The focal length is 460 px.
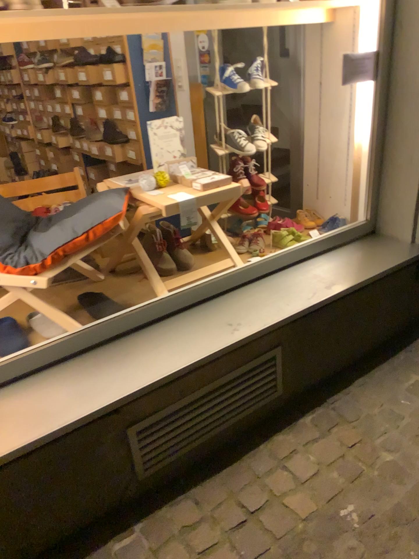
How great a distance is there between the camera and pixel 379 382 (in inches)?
75.1

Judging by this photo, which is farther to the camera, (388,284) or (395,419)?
(388,284)

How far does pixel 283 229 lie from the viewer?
7.65 ft

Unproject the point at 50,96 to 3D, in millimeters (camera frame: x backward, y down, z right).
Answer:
(-4004, -1541, -1377)

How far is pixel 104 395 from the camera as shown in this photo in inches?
52.7

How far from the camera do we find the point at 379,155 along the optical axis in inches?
83.5

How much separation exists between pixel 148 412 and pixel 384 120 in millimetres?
1604

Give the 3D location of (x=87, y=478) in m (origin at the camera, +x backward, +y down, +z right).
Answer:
(-1.38, 0.61, -0.36)

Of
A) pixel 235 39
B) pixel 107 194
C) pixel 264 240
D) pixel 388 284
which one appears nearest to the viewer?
pixel 107 194

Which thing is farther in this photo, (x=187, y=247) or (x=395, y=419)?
(x=187, y=247)

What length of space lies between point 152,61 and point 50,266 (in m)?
1.99

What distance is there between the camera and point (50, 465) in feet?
4.21

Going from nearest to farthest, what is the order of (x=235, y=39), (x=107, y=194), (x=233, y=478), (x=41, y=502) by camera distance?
(x=41, y=502), (x=233, y=478), (x=107, y=194), (x=235, y=39)

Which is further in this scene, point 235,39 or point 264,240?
point 235,39

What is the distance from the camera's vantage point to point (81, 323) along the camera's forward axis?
5.54ft

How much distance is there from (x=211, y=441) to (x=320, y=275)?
0.79 m

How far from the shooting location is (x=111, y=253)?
2.07 meters

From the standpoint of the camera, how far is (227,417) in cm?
166

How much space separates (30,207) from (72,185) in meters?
0.28

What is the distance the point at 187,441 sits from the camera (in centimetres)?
158

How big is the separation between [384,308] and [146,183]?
116cm

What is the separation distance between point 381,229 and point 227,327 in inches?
41.2

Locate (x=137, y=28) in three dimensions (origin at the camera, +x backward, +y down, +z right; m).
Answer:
(-1.61, -0.86, -0.25)
